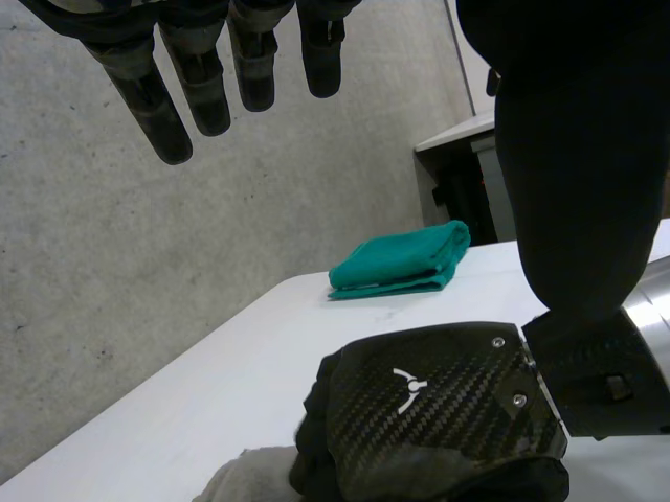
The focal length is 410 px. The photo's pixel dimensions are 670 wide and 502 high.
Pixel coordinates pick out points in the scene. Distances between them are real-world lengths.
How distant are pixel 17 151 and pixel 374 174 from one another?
103.1cm

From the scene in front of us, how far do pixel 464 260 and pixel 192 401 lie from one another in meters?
0.457

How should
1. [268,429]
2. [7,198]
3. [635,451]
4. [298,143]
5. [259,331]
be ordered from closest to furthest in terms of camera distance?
[635,451] → [268,429] → [7,198] → [259,331] → [298,143]

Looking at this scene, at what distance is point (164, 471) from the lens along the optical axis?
1.347 ft

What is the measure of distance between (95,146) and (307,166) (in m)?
0.555

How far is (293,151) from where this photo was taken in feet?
3.529

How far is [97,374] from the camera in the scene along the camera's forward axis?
621 mm

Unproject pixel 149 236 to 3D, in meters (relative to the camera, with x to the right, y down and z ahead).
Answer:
(-0.328, -0.031, 0.719)

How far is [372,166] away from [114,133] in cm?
87.8

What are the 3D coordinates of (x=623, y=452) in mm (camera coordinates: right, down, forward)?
(186, 128, 264)

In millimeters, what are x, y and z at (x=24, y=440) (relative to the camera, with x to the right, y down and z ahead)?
(-411, 247, 538)

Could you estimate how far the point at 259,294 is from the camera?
91.3 centimetres

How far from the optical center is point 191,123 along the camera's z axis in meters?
0.822

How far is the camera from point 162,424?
0.508 meters

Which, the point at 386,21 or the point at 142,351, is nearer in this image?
the point at 142,351

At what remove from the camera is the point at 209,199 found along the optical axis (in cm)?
83.7

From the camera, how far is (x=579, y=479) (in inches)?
10.18

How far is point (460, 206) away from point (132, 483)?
1.738 meters

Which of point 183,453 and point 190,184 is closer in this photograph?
point 183,453

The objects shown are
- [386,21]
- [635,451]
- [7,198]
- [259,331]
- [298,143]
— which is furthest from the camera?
[386,21]

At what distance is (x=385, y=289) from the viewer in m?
0.645

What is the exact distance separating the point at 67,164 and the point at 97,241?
0.124m

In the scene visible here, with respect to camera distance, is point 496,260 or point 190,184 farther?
point 190,184
